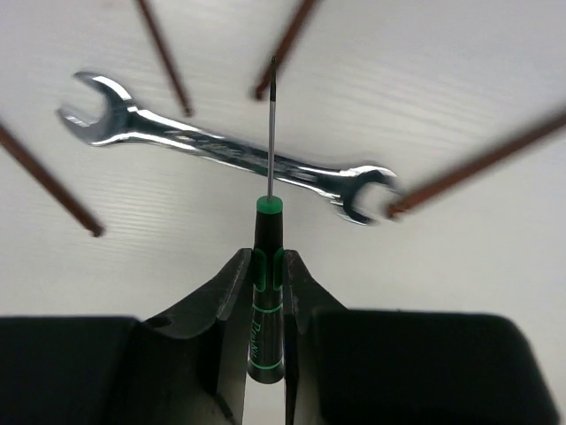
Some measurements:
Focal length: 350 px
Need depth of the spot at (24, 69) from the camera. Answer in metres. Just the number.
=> 0.156
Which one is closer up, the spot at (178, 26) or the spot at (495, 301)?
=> spot at (178, 26)
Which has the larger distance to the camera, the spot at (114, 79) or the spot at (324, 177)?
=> spot at (324, 177)
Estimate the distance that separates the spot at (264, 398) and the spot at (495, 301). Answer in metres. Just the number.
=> 0.188
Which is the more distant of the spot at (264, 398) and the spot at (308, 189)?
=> spot at (264, 398)
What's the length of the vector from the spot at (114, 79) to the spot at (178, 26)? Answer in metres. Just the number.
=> 0.039
